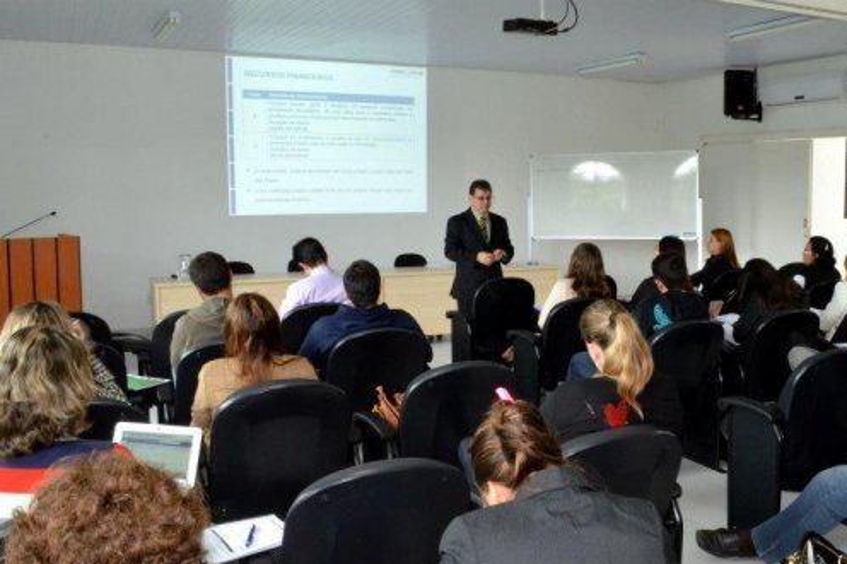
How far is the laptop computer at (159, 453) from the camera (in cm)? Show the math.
Opposite edges: (113, 442), (202, 442)
Physical size ~ 22.9 cm
Size in pixels = 202 - 113 = 89 px
Focal length ~ 920 px
Distance = focal length * physical size / size in pixels = 920 * 22.9 / 89 = 236.7 cm
